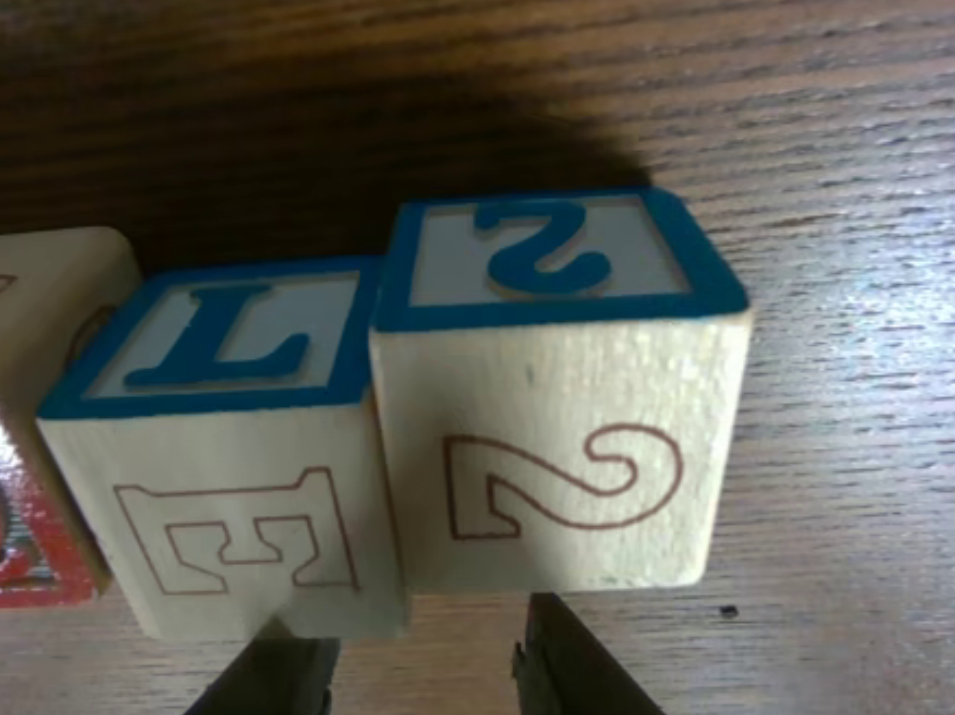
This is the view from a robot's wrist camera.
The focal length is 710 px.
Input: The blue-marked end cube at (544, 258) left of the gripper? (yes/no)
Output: no
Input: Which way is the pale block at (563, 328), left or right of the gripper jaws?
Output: right
